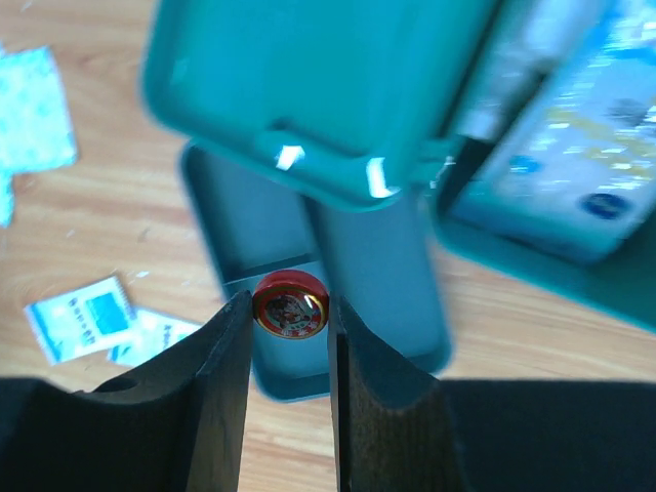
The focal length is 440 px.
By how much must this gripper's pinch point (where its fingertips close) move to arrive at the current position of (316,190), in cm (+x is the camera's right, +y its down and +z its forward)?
(0.6, -4.7, 7.5)

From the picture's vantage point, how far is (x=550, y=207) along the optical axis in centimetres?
26.2

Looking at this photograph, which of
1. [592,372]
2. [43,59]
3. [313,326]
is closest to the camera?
[313,326]

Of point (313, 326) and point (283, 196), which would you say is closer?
point (313, 326)

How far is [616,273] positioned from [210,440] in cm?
27.2

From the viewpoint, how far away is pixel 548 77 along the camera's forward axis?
0.783 ft

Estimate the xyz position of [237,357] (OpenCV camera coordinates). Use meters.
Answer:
(-0.021, 0.026, 0.102)

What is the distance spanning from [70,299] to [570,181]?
0.389 meters

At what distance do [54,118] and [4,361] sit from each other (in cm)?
24.2

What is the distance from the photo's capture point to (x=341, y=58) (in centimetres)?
22.5

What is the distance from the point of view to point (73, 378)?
402 millimetres

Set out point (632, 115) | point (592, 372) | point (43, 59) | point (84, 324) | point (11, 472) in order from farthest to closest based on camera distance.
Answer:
1. point (84, 324)
2. point (592, 372)
3. point (43, 59)
4. point (632, 115)
5. point (11, 472)

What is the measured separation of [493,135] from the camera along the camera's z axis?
26.9 centimetres

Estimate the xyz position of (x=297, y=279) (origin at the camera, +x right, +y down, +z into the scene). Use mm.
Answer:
(-10, 11, 141)

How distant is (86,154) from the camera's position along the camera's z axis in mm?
340

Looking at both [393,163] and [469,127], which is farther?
[469,127]

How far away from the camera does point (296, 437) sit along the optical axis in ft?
1.286

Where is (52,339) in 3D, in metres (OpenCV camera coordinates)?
(-0.250, 0.085, 0.388)

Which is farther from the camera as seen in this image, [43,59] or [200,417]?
[43,59]

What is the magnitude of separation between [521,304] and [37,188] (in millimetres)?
397

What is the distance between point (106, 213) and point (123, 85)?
103mm

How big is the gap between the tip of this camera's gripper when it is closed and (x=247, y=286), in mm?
211

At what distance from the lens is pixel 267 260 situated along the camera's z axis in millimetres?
346

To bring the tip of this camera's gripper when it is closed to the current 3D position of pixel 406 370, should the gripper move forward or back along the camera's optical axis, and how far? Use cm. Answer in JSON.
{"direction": "back", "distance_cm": 6.8}

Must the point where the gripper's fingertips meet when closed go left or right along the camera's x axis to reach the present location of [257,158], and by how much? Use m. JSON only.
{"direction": "left", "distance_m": 0.026}

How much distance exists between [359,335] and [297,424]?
1.046 feet

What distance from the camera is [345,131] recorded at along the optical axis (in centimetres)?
23.0
